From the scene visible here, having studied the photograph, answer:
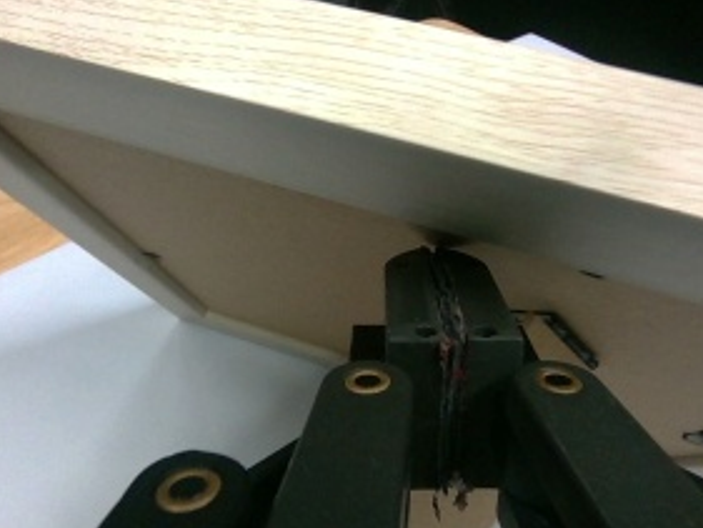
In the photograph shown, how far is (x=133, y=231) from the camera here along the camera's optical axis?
20.1cm

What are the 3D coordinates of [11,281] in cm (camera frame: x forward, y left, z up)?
(28.8, 17.5, -0.9)

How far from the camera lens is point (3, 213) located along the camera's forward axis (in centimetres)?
34.8

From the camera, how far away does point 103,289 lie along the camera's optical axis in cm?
28.6

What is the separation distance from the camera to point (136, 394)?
0.808 feet

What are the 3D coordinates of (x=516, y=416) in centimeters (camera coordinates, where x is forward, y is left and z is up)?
(7.1, -2.2, -2.0)

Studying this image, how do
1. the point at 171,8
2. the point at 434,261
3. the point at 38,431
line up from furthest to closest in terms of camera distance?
the point at 38,431 → the point at 434,261 → the point at 171,8

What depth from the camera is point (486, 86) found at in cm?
7.5

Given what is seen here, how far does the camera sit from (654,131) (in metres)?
0.072

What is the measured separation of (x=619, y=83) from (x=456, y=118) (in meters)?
0.024

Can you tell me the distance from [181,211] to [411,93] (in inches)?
4.57

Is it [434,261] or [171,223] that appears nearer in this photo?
[434,261]

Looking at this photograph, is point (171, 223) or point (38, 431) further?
point (38, 431)

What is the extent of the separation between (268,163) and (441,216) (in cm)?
2.9

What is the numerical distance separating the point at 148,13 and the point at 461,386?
7.5cm

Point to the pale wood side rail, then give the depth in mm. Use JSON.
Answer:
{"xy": [476, 138], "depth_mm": 73}

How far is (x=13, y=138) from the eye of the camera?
0.510ft

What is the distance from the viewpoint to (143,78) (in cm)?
8.0
